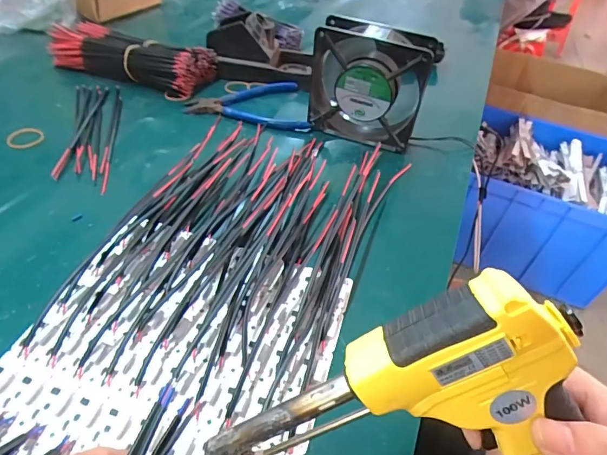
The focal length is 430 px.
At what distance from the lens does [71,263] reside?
1.086 ft

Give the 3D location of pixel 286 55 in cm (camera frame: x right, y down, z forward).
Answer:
(-2.5, -25.4, 62.8)

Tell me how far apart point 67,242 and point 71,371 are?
12.1cm

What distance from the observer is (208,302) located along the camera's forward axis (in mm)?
313

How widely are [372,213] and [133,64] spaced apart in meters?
0.363

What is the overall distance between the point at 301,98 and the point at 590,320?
4.508 ft

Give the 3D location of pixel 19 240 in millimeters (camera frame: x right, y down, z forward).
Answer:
(-225, 11, 338)

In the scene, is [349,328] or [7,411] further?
[349,328]

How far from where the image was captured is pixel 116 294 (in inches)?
12.17

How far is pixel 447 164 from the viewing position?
1.603 ft

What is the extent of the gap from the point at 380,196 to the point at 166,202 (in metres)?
0.203

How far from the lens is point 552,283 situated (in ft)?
4.607

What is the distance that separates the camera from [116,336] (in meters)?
0.284

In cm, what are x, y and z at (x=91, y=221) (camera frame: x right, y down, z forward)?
(-18.1, -0.5, 36.2)

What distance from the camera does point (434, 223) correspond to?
15.96 inches

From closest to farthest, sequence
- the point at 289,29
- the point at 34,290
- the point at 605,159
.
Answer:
the point at 34,290, the point at 289,29, the point at 605,159

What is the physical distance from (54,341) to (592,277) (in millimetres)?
1529

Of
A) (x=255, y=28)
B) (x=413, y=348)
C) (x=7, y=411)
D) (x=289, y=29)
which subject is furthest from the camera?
(x=289, y=29)

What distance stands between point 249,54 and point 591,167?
1534 millimetres

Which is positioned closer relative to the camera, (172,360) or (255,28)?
(172,360)

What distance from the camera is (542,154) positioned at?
5.483 feet

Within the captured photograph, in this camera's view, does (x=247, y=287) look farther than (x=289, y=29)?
No

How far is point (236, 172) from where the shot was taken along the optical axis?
416 millimetres
